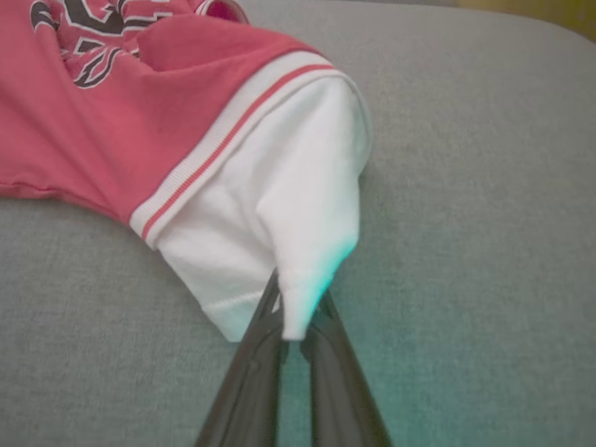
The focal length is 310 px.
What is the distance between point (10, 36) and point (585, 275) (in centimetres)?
37.4

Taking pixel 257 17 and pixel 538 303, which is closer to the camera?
pixel 538 303

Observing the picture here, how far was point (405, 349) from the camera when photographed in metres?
0.126

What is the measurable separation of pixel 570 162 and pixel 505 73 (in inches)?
3.91

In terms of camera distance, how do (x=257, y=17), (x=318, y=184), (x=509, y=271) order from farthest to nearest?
(x=257, y=17), (x=509, y=271), (x=318, y=184)

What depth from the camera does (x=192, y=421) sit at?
112 millimetres

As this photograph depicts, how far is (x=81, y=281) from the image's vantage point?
0.136 meters

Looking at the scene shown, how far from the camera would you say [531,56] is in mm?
271

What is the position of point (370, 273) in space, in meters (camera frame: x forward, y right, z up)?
(0.142, 0.034, -0.023)

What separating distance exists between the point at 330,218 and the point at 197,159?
62 mm

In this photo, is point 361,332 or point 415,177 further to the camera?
point 415,177

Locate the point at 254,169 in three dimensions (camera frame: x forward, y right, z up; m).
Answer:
(0.111, -0.016, 0.019)

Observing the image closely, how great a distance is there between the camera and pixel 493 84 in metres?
0.233

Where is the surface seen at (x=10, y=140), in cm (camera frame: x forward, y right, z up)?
(16.7, -16.1, 4.7)

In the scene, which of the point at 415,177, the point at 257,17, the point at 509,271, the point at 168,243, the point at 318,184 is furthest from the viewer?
the point at 257,17

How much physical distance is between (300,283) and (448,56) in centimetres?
26.1

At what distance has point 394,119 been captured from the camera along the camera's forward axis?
0.200 meters

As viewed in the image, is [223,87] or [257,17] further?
[257,17]

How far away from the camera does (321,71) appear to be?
11.9 centimetres

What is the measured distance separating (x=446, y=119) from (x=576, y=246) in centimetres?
10.4

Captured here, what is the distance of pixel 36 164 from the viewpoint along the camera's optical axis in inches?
6.17

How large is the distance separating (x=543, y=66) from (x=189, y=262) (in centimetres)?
32.1

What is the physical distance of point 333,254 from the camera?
0.298ft
